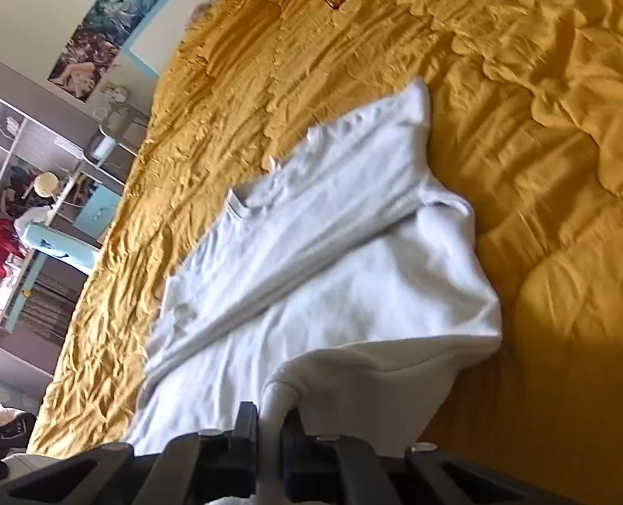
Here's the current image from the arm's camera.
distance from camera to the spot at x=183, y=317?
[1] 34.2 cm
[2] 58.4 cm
2
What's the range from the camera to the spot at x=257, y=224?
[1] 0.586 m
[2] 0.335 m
1
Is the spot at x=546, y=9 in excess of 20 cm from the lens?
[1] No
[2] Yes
2
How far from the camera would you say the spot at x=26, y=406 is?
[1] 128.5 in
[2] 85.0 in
2
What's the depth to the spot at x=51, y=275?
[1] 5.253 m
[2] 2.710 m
2
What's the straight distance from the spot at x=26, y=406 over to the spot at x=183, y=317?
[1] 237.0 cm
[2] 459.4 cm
1
